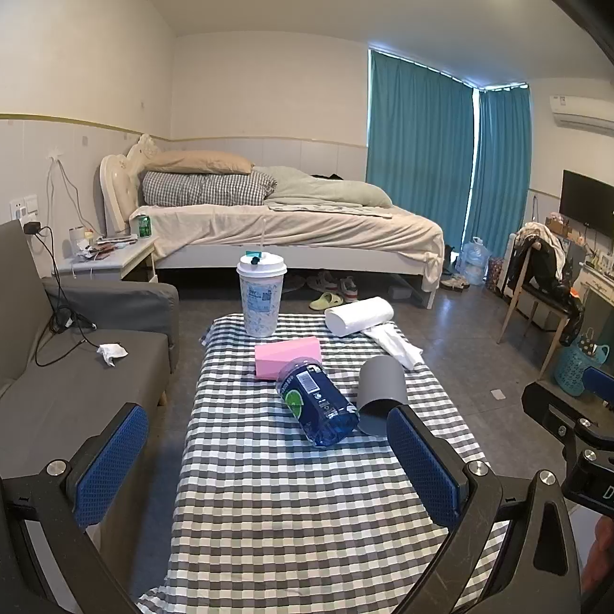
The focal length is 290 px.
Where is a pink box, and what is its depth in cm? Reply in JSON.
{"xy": [286, 354], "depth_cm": 42.1}
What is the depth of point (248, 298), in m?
0.519
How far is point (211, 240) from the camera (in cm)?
161.9
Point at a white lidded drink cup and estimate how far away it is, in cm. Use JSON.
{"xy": [260, 298], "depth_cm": 50.9}
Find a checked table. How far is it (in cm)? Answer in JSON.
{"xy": [301, 510], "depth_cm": 26.1}
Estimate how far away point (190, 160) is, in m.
1.633
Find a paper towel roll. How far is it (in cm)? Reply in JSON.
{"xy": [360, 314], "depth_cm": 56.4}
